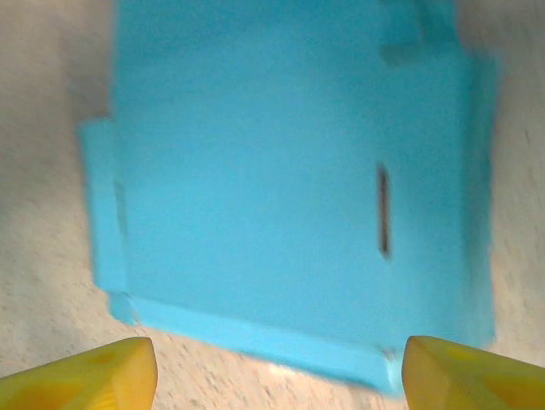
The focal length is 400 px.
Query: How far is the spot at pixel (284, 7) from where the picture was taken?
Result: That's 20 cm.
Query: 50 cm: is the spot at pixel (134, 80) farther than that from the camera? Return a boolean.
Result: False
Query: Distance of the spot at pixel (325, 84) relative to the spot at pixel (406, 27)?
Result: Close to 4 cm.
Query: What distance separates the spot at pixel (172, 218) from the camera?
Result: The camera is 25 cm from the spot at pixel (172, 218).
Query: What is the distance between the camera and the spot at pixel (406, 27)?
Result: The depth is 17 cm.
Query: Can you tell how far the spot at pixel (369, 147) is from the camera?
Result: Roughly 18 cm.
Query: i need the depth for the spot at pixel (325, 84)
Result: I'd say 19 cm.
